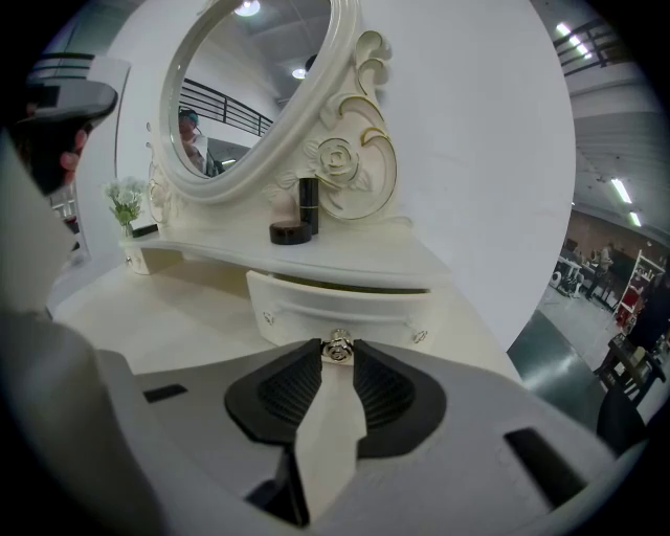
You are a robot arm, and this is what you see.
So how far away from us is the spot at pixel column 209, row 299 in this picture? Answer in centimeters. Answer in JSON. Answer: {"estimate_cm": 21.1}
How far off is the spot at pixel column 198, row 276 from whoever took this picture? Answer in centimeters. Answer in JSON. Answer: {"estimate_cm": 26.2}
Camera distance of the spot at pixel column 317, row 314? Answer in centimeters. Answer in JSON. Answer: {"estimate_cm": 12.2}
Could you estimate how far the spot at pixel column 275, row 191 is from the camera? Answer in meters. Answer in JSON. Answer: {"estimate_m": 0.229}
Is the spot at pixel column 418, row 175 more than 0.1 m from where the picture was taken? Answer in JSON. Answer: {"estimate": true}
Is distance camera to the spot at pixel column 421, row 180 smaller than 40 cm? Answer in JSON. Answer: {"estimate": true}
